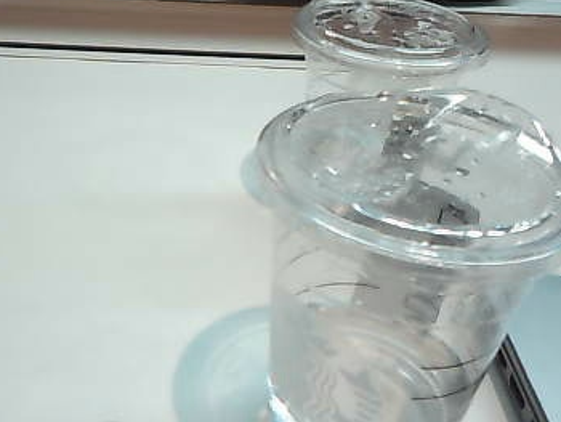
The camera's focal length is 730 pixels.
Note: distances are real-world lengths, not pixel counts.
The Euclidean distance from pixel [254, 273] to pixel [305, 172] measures 167 mm.
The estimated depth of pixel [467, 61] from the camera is 350 mm.
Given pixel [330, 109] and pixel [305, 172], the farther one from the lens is pixel [330, 109].
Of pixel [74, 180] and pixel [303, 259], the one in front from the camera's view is pixel [303, 259].
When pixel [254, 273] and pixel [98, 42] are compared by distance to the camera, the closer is pixel [254, 273].
